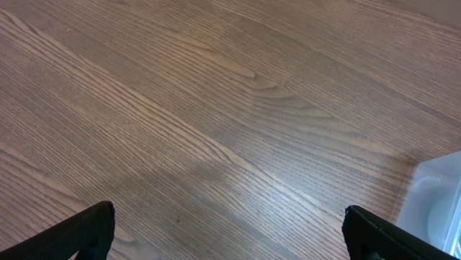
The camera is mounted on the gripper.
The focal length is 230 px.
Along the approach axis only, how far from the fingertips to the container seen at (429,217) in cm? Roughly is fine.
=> 15 centimeters
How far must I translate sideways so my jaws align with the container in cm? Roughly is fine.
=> right 26 centimeters
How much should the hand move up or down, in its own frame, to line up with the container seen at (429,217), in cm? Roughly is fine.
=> down 16 centimeters
